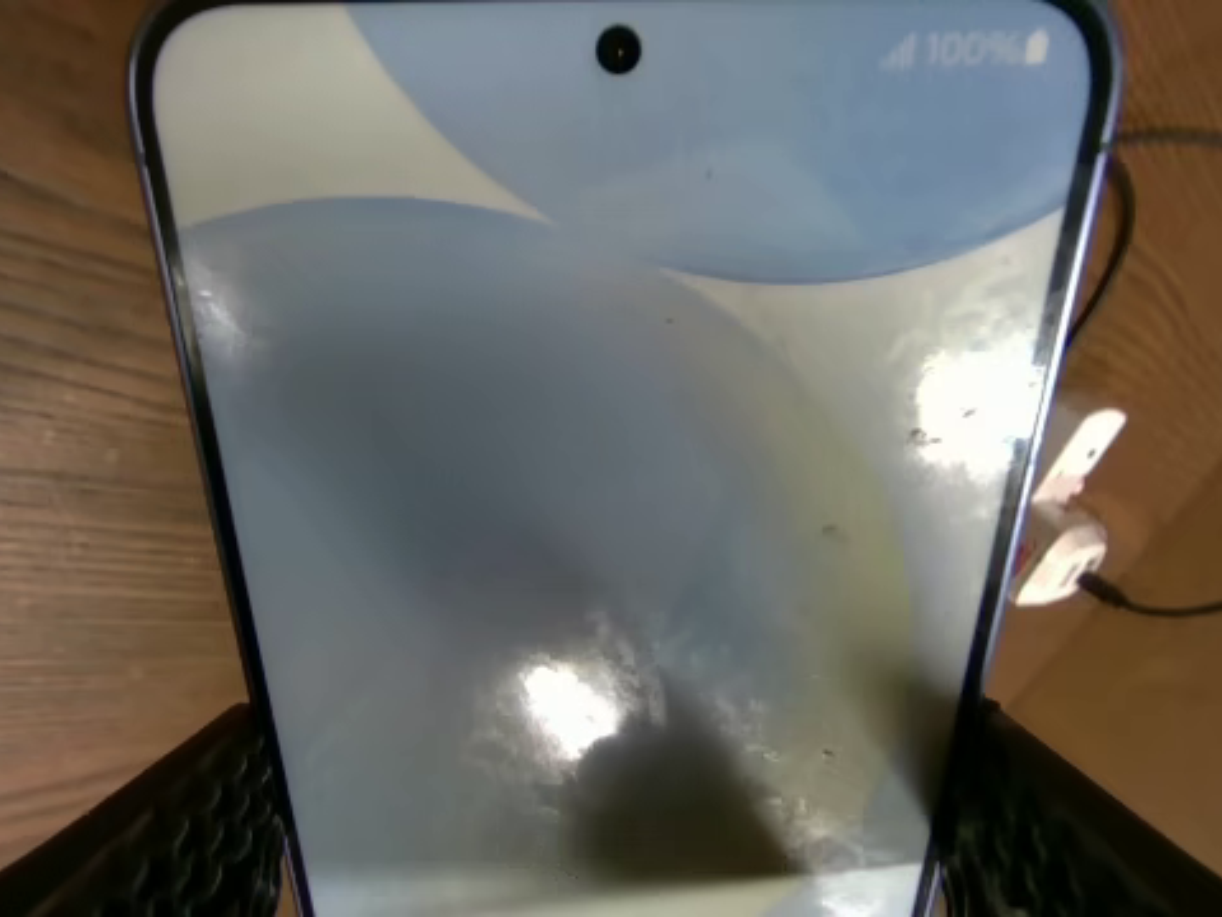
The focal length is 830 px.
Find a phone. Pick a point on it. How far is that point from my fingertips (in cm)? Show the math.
Where the fingertips would meet: pixel (572, 752), depth ≈ 9.5 cm
Phone: pixel (619, 258), depth ≈ 6.8 cm
Forward = object depth − fingertip depth = 6.8 − 9.5 = -2.7 cm
Right of the fingertips ≈ 0.4 cm
Down from the fingertips ≈ -5.0 cm
Straight-line distance = √(forward² + right² + down²) = √((-2.7)² + 0.4² + (-5.0)²) = 5.7 cm
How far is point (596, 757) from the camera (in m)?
0.087
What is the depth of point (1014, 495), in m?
0.076
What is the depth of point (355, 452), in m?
0.074
